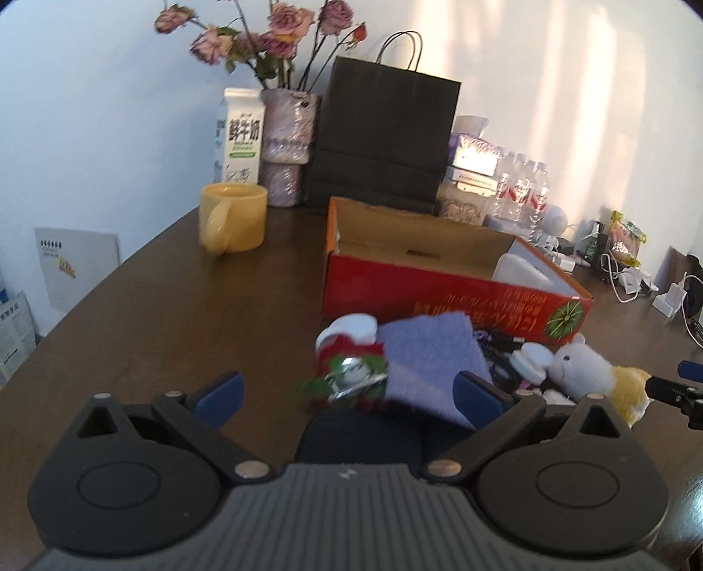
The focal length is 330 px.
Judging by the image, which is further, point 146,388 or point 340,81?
point 340,81

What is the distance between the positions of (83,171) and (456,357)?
104.0cm

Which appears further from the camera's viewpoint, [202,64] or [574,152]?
[574,152]

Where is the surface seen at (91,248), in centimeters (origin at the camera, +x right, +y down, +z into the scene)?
(-80.0, -13.7, 77.8)

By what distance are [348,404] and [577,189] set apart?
0.912 meters

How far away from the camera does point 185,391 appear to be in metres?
0.212

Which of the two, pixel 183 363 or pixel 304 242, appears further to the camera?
pixel 304 242

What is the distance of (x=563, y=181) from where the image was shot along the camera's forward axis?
723 millimetres

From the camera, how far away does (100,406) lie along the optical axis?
70 mm

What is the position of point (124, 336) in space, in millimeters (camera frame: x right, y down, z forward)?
(-202, 39, 243)

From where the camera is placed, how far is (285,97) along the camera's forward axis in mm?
527

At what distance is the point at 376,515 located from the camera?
0.152 feet

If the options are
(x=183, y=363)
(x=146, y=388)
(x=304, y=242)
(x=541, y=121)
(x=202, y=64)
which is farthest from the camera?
(x=541, y=121)

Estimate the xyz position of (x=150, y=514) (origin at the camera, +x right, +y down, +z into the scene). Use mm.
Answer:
(-35, 38, 39)

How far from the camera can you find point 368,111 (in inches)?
22.14

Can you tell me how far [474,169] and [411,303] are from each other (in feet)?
1.373

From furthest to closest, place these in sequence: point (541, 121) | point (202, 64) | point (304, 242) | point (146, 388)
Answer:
point (541, 121), point (202, 64), point (304, 242), point (146, 388)

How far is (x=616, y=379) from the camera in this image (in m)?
0.217

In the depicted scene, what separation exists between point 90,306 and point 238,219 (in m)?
0.216

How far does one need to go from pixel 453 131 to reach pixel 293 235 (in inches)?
17.71

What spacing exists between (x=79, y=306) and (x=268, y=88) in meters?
0.507

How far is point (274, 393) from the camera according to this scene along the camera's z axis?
23.0 cm

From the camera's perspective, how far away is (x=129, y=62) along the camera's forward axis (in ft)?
1.775
